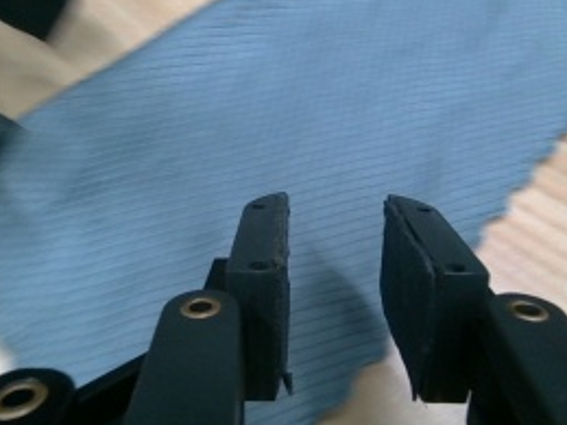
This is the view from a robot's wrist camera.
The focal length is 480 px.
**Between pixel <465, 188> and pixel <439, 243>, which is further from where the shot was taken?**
Pixel <465, 188>

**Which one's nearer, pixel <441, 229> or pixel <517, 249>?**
Pixel <441, 229>

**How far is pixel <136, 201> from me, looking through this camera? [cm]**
13 cm

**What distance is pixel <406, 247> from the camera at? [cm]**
8 cm

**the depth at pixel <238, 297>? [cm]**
7 cm

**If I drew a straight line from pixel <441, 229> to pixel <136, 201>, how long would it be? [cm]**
9 cm

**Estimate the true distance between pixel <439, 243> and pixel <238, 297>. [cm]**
3 cm

